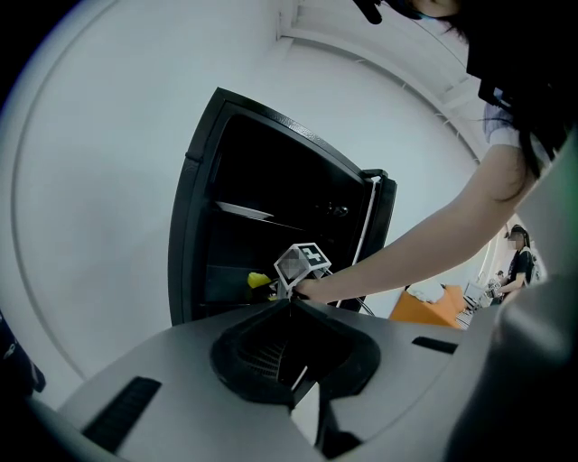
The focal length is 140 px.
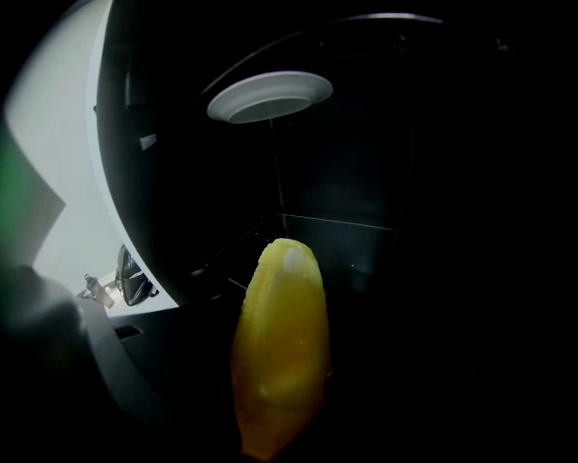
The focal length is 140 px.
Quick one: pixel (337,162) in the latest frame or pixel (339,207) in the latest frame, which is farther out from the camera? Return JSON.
{"estimate": "pixel (339,207) in the latest frame"}
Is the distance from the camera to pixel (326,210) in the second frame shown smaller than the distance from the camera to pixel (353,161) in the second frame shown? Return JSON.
{"estimate": false}
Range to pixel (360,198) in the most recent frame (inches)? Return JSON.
{"estimate_in": 10.1}
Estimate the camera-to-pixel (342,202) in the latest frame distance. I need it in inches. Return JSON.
{"estimate_in": 11.0}
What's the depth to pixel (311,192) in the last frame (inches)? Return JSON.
{"estimate_in": 12.0}
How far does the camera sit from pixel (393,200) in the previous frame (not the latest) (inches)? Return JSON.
{"estimate_in": 11.0}
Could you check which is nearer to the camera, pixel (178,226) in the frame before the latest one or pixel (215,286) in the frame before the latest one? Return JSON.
{"estimate": "pixel (178,226) in the frame before the latest one"}
